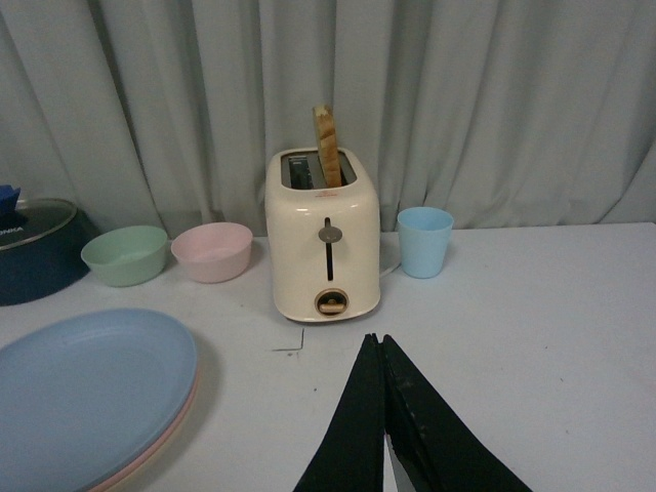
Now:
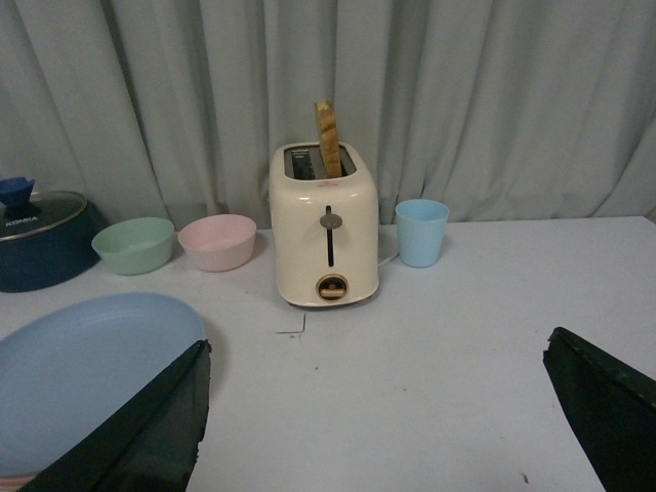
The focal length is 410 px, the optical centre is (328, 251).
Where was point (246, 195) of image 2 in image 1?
[242, 201]
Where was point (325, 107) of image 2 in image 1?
[323, 112]
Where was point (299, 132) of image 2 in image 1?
[297, 137]
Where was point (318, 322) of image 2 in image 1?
[317, 338]
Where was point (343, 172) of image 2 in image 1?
[343, 180]
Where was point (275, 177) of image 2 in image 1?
[271, 187]
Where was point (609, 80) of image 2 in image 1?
[620, 82]
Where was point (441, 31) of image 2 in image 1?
[445, 31]
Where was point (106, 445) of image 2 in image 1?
on the gripper
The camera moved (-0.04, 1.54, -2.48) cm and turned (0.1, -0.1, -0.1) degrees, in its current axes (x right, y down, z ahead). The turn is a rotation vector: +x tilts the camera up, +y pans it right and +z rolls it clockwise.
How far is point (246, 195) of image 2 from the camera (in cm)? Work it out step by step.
Same point in image 1: (242, 201)
Lens distortion: small
Corrected for the turn = (242, 201) rotated by (-0.1, 0.1, 0.1) degrees = (243, 202)
Disparity in y = 202 − 195 = 7 px, too small to triangulate
Depth ≈ 67.1 cm
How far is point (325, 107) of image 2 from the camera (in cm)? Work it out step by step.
Same point in image 1: (323, 112)
Lens distortion: small
Corrected for the turn = (323, 112) rotated by (-0.1, 0.1, 0.1) degrees = (324, 113)
Disparity in y = 113 − 107 = 6 px, too small to triangulate
Depth ≈ 49.3 cm
